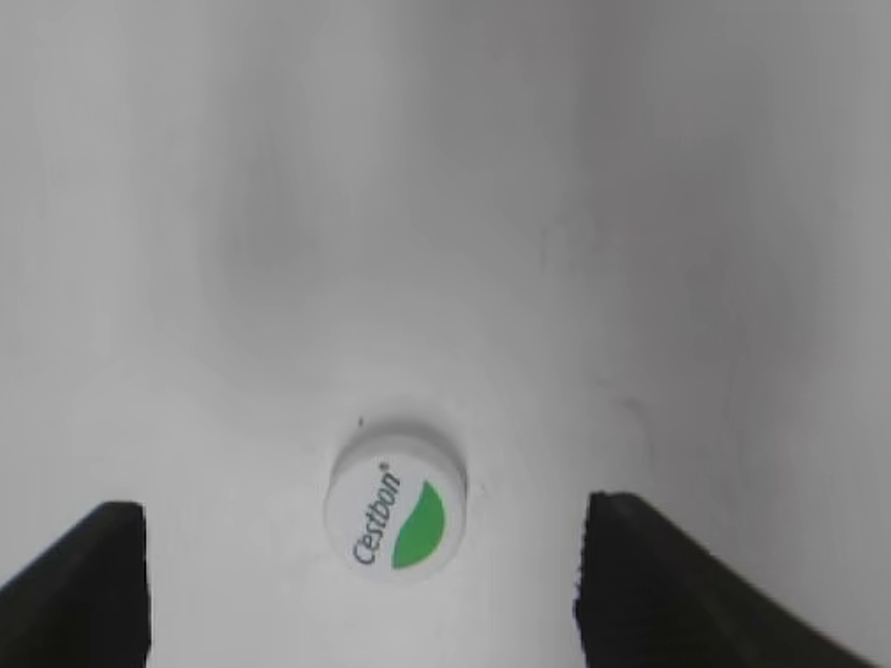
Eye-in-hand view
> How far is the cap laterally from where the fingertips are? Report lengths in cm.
right 0.8
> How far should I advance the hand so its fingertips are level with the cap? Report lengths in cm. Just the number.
5.8
